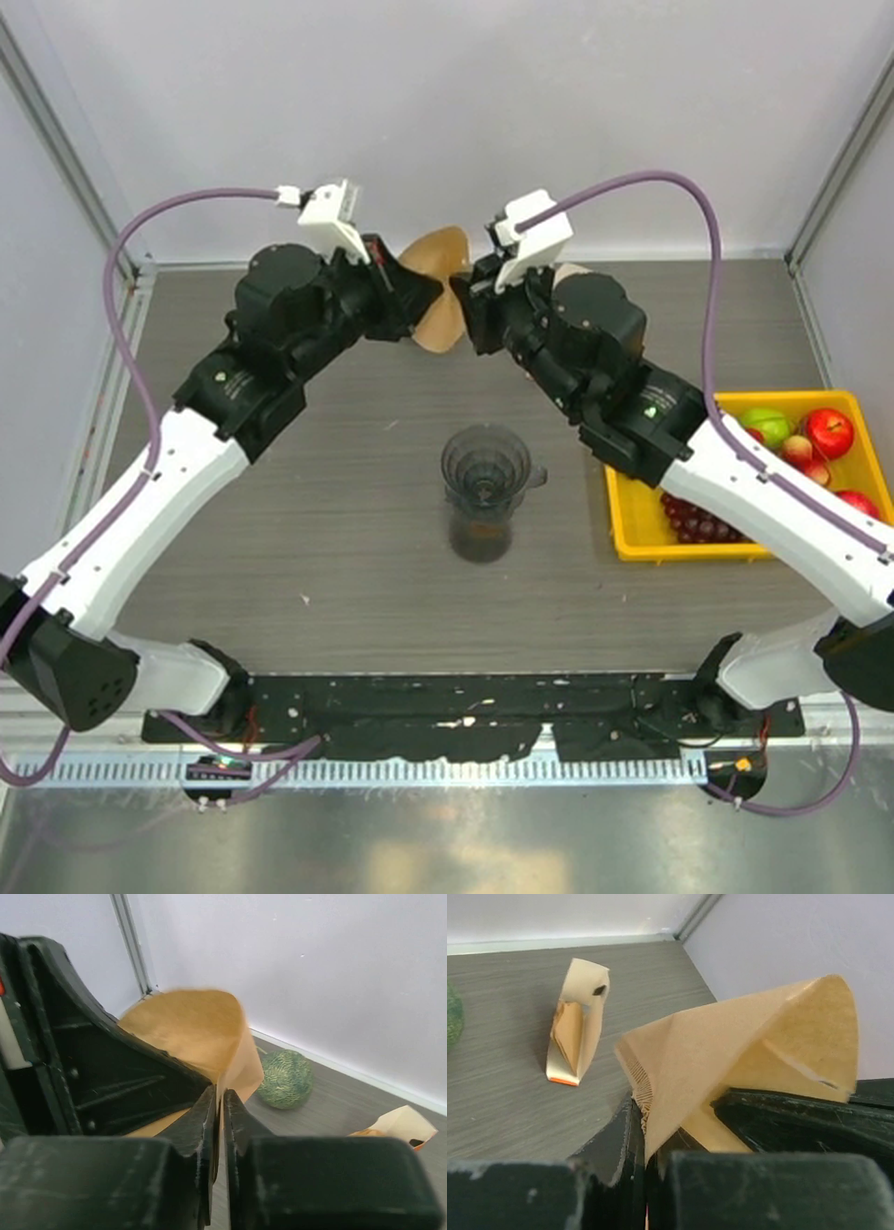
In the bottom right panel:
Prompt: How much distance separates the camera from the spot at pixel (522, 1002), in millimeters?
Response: Approximately 568 mm

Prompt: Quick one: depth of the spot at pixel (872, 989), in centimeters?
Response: Approximately 65.6 cm

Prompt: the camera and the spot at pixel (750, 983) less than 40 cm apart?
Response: No

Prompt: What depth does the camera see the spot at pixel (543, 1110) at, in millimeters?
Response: Approximately 506 mm

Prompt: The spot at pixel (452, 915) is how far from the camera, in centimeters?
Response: Approximately 51.5 cm

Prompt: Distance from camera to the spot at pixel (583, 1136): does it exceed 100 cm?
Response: No

